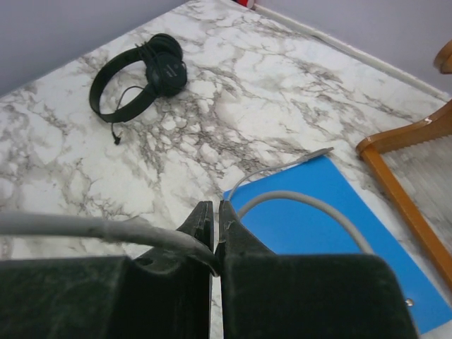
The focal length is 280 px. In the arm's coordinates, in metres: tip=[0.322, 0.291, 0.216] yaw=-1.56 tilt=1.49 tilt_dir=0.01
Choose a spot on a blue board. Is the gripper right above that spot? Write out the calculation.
Blue board: at (281, 222)
Where the gripper would land: (233, 291)
Gap right in the picture ~ 0.062 m
Gap up in the picture ~ 0.075 m
Picture right, in the arm's axes = (cos(yaw), sin(yaw)) = (cos(-1.56), sin(-1.56)) = (0.011, -1.000)
Picture up, in the arm's axes = (-sin(yaw), cos(yaw)) = (1.000, 0.011)
Move = gap right * picture right + gap up * picture up = 0.062 * (0.011, -1.000) + 0.075 * (1.000, 0.011) = (0.076, -0.061) m
Goal = tip + move = (0.322, 0.291) + (0.076, -0.061) = (0.398, 0.230) m
Distance to move = sqrt(0.076**2 + (-0.061)**2) = 0.097 m
Lined up (within 0.02 m)? 0.097 >= 0.02, so no
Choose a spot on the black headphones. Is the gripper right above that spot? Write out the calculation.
Black headphones: at (162, 54)
Where the gripper would land: (233, 291)
Gap right in the picture ~ -0.106 m
Gap up in the picture ~ 0.354 m
Picture right, in the arm's axes = (cos(yaw), sin(yaw)) = (cos(-1.56), sin(-1.56)) = (0.011, -1.000)
Picture up, in the arm's axes = (-sin(yaw), cos(yaw)) = (1.000, 0.011)
Move = gap right * picture right + gap up * picture up = -0.106 * (0.011, -1.000) + 0.354 * (1.000, 0.011) = (0.353, 0.110) m
Goal = tip + move = (0.322, 0.291) + (0.353, 0.110) = (0.675, 0.401) m
Distance to move = sqrt(0.353**2 + 0.110**2) = 0.370 m
Lined up (within 0.02 m)? 0.370 >= 0.02, so no
